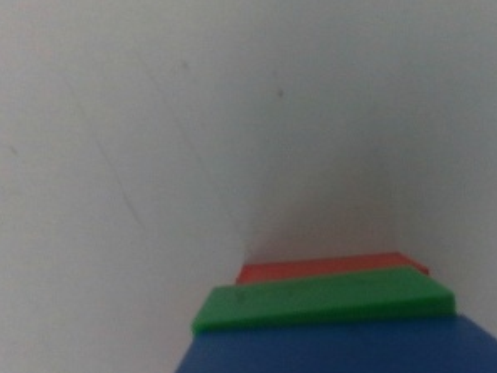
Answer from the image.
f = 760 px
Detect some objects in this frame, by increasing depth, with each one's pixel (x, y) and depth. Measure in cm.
green block: [394, 293]; 17.9 cm
red block: [292, 270]; 21.7 cm

